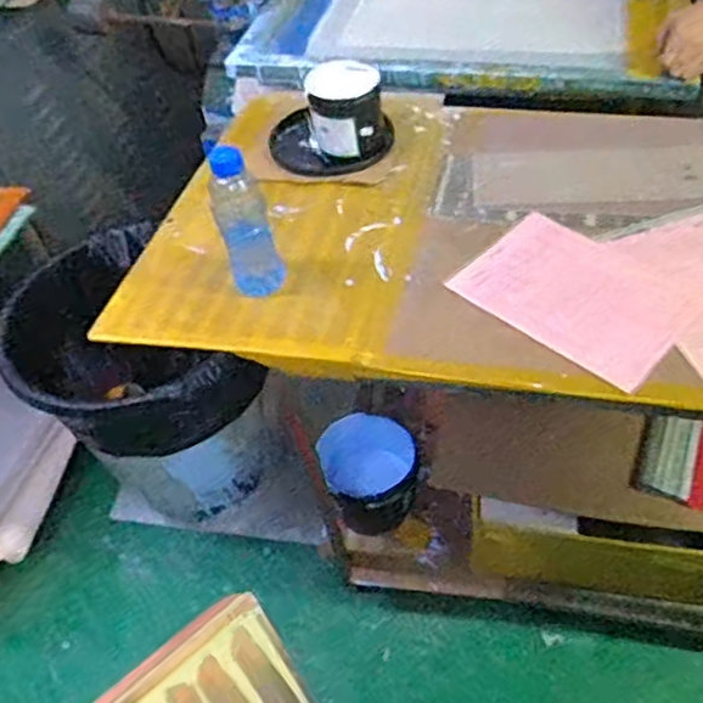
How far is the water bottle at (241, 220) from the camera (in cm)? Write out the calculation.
Opposite edges: (216, 144), (266, 296)
Physical size ≈ 21.1 cm
Apparent size = √((266 − 216)² + (296 − 144)²) = 160 px
Focal length ≈ 720 px
Distance from the camera = focal length × physical size ÷ apparent size = 720 × 21.1 ÷ 160 = 95.0 cm
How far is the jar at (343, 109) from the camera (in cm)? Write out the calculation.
Opposite edges: (343, 59), (343, 160)
Physical size ≈ 16.8 cm
Apparent size = 160 − 59 = 101 px
Distance from the camera = focal length × physical size ÷ apparent size = 720 × 16.8 ÷ 101 = 119.8 cm
